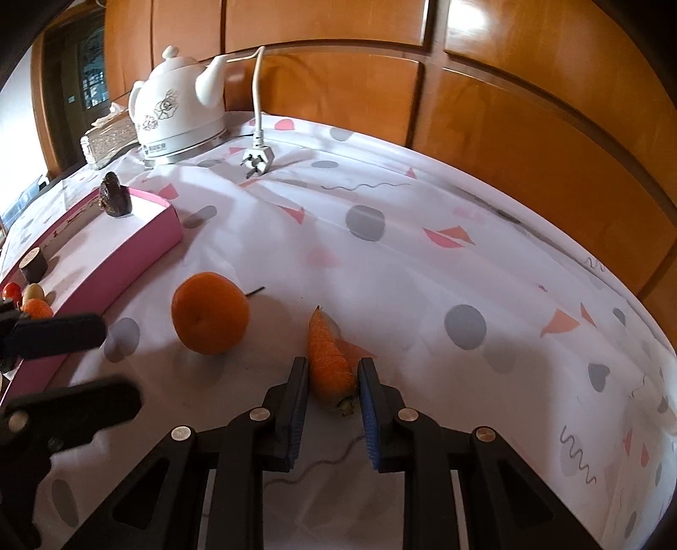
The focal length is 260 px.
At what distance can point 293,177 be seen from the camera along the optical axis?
0.802 ft

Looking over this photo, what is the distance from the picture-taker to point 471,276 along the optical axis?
15.6 centimetres

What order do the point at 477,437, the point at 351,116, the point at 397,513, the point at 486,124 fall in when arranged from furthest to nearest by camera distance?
the point at 351,116 → the point at 486,124 → the point at 397,513 → the point at 477,437

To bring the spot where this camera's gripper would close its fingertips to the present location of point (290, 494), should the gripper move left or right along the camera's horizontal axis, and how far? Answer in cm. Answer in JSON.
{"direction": "left", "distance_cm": 1.9}

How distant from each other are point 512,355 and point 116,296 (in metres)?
0.266

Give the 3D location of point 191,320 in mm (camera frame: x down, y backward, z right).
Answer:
(11, -104, -63)

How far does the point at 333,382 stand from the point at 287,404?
0.027 m

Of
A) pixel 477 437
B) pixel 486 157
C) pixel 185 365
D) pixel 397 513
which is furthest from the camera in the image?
pixel 486 157

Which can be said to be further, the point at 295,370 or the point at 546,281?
the point at 546,281

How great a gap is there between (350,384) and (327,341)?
0.027 m

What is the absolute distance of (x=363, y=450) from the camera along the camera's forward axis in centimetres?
10.4

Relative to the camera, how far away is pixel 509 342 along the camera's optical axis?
142 mm

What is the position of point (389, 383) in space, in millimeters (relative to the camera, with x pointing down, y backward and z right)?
(45, -125, 29)

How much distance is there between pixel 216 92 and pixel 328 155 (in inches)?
7.66

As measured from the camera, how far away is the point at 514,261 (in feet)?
0.607

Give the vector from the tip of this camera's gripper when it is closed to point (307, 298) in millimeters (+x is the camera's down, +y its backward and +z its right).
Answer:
(-35, -24, -16)

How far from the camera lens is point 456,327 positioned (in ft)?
0.487

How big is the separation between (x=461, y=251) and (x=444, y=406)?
97mm

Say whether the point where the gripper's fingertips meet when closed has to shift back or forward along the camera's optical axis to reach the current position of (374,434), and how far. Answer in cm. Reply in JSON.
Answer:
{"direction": "back", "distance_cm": 5.6}

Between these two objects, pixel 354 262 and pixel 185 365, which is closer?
pixel 185 365

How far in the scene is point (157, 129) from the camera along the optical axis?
246 mm

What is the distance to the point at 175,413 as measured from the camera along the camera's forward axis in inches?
3.97

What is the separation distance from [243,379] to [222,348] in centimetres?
1.8

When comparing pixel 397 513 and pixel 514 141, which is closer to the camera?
pixel 397 513

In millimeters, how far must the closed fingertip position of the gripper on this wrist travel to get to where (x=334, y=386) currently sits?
24

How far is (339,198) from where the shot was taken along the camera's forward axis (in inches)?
7.76

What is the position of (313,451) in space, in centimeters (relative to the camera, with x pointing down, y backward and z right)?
(7.0, -10.2, -0.8)
